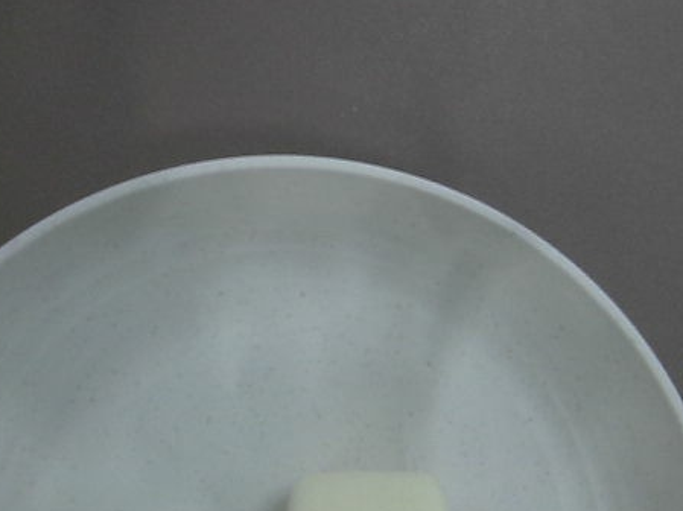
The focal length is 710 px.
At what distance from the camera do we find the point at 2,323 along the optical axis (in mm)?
157

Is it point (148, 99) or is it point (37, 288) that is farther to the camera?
point (148, 99)

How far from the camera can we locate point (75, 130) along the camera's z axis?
18.5 cm

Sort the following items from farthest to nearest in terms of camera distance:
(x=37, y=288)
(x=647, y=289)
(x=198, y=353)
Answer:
1. (x=647, y=289)
2. (x=198, y=353)
3. (x=37, y=288)

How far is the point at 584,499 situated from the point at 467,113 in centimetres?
10.6

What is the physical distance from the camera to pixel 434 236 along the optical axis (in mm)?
172

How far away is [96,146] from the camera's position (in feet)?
0.608

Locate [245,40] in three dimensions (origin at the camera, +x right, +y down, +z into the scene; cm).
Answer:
(-2.6, -5.9, 19.3)

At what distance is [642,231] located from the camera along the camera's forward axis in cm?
20.2

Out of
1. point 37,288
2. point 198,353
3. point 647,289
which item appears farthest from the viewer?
point 647,289

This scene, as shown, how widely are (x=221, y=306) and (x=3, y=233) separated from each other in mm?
60

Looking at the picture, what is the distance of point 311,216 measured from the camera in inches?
6.79

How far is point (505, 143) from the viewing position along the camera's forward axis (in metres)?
0.199

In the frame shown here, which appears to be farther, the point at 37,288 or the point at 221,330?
the point at 221,330

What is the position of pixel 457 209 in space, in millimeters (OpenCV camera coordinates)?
(27, -11, 166)

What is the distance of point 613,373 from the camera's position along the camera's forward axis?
17.1 centimetres

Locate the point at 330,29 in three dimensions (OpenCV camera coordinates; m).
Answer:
(-0.003, -0.063, 0.196)

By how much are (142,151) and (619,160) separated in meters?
0.133

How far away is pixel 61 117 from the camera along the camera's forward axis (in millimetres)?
185

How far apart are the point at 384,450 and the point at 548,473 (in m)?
0.042

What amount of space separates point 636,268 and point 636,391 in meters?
0.044

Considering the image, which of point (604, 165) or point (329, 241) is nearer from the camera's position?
point (329, 241)

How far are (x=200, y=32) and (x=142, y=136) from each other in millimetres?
33
